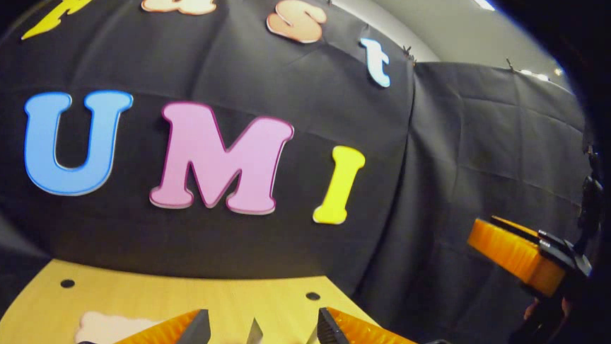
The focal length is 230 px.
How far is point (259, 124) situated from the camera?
59.8cm

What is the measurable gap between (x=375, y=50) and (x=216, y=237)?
102.1 centimetres

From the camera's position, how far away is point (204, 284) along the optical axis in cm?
58.5

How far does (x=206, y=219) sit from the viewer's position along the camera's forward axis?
571mm

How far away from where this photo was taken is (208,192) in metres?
0.555

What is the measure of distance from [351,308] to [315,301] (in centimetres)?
14.1

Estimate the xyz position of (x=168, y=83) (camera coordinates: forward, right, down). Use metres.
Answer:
(0.454, -0.321, -0.269)

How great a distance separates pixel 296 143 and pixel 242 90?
0.775 ft

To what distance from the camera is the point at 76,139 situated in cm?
33.6

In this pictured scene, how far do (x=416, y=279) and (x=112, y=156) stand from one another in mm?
1193

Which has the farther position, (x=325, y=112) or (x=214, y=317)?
(x=325, y=112)

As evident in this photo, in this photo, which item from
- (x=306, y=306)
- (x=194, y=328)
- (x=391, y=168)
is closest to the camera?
(x=194, y=328)

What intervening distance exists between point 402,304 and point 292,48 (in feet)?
4.000

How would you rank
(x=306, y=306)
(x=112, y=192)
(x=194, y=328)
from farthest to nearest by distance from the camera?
(x=306, y=306)
(x=112, y=192)
(x=194, y=328)

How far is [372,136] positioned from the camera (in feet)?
2.707

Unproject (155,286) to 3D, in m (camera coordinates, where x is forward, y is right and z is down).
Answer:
(0.484, -0.443, 0.380)

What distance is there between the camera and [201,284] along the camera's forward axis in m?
0.586

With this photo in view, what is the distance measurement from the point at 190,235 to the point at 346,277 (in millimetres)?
683

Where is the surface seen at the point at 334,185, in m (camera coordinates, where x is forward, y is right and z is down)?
(0.767, 0.098, 0.048)

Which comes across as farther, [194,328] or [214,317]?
[214,317]

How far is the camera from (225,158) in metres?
0.564

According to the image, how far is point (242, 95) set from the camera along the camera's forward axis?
22.09 inches
